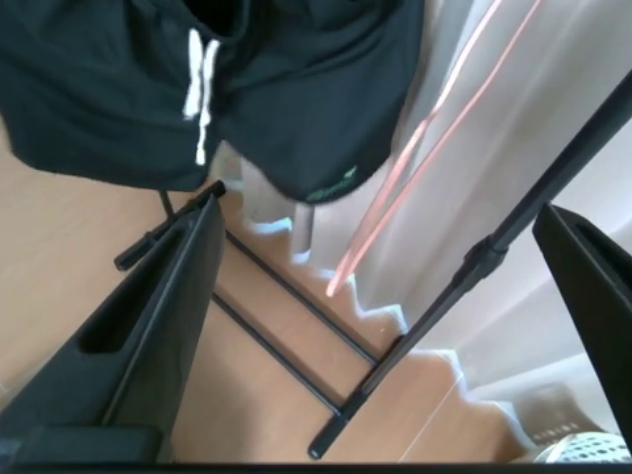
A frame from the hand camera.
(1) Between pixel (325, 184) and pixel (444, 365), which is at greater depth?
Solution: pixel (444, 365)
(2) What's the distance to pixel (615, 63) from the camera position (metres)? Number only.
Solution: 0.379
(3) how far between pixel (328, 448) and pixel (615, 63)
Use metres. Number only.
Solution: 0.987
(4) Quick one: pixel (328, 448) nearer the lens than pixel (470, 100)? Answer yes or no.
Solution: No
